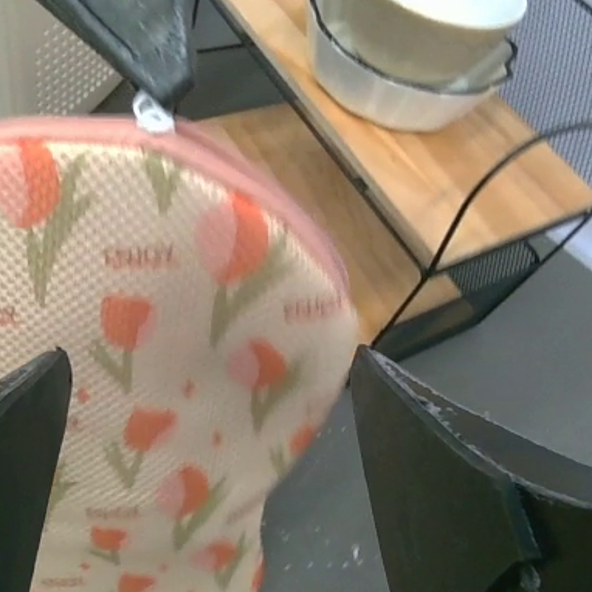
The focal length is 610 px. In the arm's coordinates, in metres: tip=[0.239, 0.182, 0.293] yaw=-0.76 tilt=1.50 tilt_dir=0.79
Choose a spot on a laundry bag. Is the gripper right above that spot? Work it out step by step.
Laundry bag: at (121, 242)
Spot straight below the gripper: (126, 578)
Error right in the image ≈ -0.025 m
Error up in the image ≈ 0.032 m
Image right, in the arm's axes = (cos(yaw), sin(yaw)) = (cos(-0.76), sin(-0.76)) = (0.725, -0.689)
Image up, in the arm's axes = (-sin(yaw), cos(yaw)) = (0.689, 0.725)
Move = error right × image right + error up × image up = -0.025 × (0.725, -0.689) + 0.032 × (0.689, 0.725) = (0.004, 0.040) m
Target = tip + move = (0.239, 0.182) + (0.004, 0.040) = (0.243, 0.222) m
Length of the move = √(0.004² + 0.040²) = 0.040 m
Lined up (within 0.02 m)? 0.040 ≥ 0.02, so no
